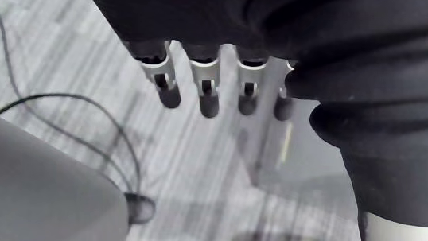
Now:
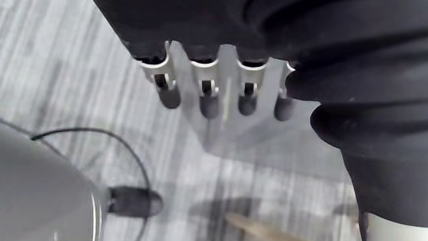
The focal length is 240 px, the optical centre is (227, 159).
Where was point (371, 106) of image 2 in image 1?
on the gripper
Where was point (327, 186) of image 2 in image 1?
hidden
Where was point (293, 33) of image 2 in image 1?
on the gripper
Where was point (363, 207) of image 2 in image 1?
on the gripper
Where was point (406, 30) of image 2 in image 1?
on the gripper
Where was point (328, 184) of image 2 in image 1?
hidden
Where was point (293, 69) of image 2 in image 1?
on the gripper
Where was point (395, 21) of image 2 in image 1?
on the gripper
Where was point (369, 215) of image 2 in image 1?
on the gripper
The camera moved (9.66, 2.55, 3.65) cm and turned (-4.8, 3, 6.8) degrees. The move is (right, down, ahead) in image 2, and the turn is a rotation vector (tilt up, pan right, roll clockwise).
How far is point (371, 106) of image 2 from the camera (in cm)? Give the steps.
Same point in image 1: it moves with the camera, so can't triangulate
Depth by eye ≈ 5.4 cm
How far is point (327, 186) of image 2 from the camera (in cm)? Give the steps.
Same point in image 1: hidden, so can't triangulate
Depth by eye ≈ 74.3 cm
